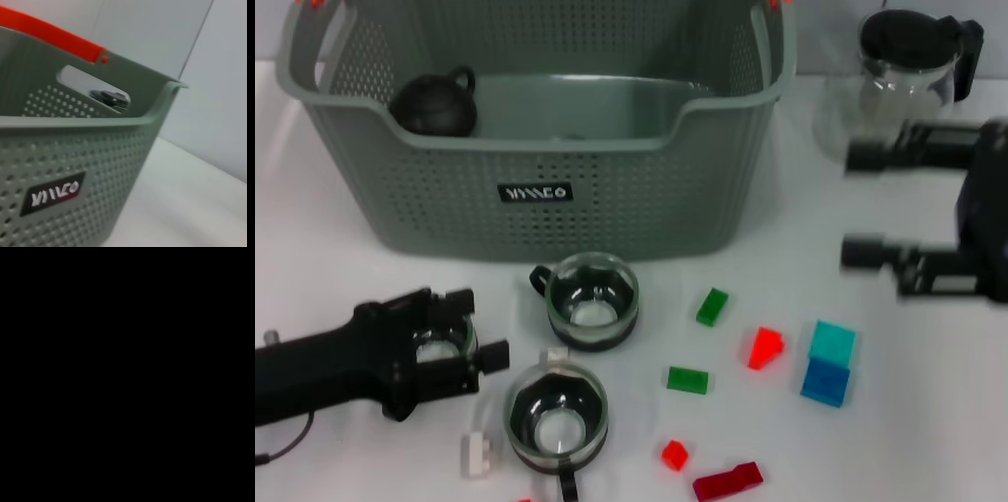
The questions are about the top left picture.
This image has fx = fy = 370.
Operator: Estimate how far pixel (9,131) lies from the bin wall at pixel (56,193) in the physical scene. I need it in m. Roughly is fine. Format: JSON
Robot: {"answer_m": 0.08}
Operator: For this image, determine the depth of the bin wall at pixel (56,193). I need it in m. Roughly is fine. Format: JSON
Robot: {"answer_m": 0.26}
Operator: Am I right that pixel (9,131) is closer to the camera than pixel (59,23), or not? Format: JSON
Robot: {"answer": true}
Operator: Depth estimate for pixel (96,235), please. I need it in m. Roughly is fine. Format: JSON
Robot: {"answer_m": 0.35}
Operator: Tell me the distance from the viewpoint to pixel (233,191). I need it in m. Roughly is fine. Format: JSON
Robot: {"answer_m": 0.78}
